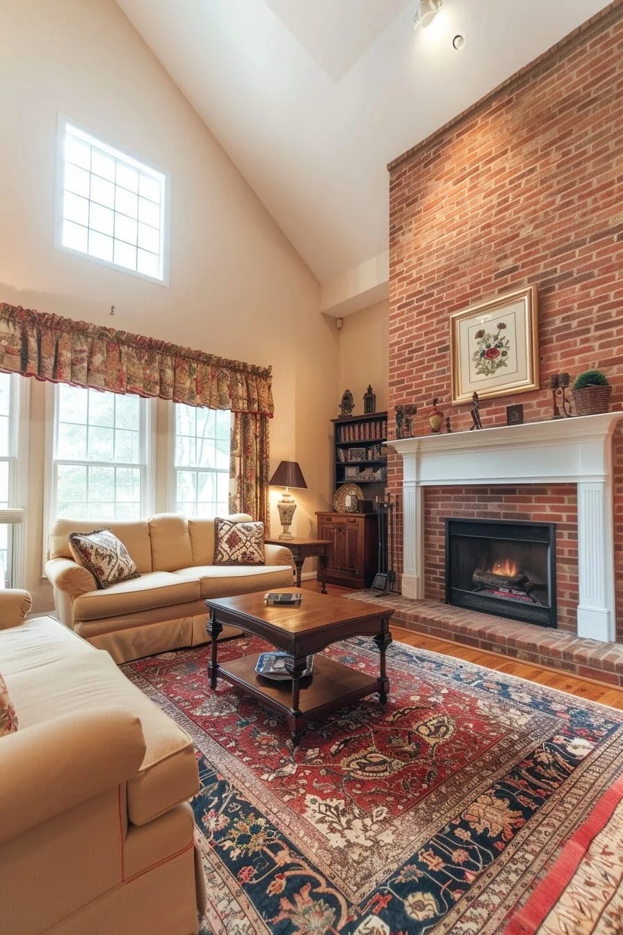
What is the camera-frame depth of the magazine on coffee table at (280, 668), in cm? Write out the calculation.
Edges: (255, 666), (313, 666)
True size across the line of sight: about 28.3 cm
Size in pixels = 313 - 255 = 58 px
Focal length: about 460 px
Distance from the camera = focal length * true size / size in pixels = 460 * 28.3 / 58 = 224.4 cm
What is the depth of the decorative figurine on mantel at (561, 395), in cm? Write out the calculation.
Edges: (560, 373), (561, 418)
True size across the line of sight: about 30.6 cm
Size in pixels = sqrt((561 - 560)^2 + (418 - 373)^2) = 45 px
Distance from the camera = focal length * true size / size in pixels = 460 * 30.6 / 45 = 312.8 cm
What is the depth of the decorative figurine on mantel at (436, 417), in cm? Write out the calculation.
Edges: (436, 397), (436, 433)
True size across the line of sight: about 30.4 cm
Size in pixels = 433 - 397 = 36 px
Distance from the camera = focal length * true size / size in pixels = 460 * 30.4 / 36 = 388.4 cm
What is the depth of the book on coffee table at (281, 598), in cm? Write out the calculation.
Edges: (264, 599), (302, 598)
True size across the line of sight: about 19.9 cm
Size in pixels = sqrt((302 - 264)^2 + (599 - 598)^2) = 38 px
Distance from the camera = focal length * true size / size in pixels = 460 * 19.9 / 38 = 240.9 cm
